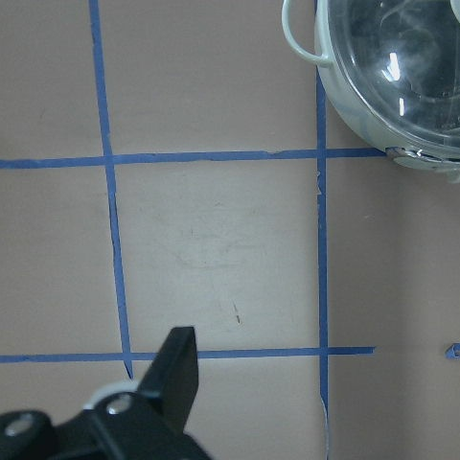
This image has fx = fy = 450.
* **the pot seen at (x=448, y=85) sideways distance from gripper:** 0.131m to the right
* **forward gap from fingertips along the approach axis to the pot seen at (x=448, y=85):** 0.320m
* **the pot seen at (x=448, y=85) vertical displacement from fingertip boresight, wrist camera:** 0.118m up
